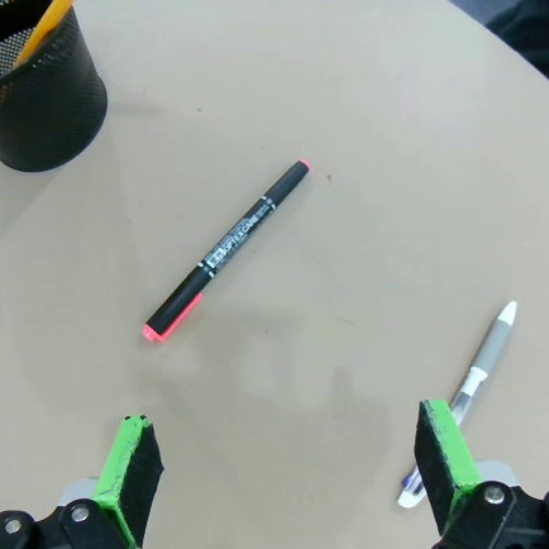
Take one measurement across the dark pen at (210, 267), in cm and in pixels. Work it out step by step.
Physical size ≈ 13.0 cm
Opposite edges: (147, 339), (304, 163)
Apparent size = √((304 - 147)² + (339 - 163)²) = 236 px
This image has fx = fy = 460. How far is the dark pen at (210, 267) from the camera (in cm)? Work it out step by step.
Distance from the camera = focal length · physical size / apparent size = 460 · 13.0 / 236 = 25.3 cm
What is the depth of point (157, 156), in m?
0.249
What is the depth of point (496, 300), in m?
0.270
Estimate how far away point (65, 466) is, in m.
0.227
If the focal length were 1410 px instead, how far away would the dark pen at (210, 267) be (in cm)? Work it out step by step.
Distance from the camera = focal length · physical size / apparent size = 1410 · 13.0 / 236 = 77.7 cm
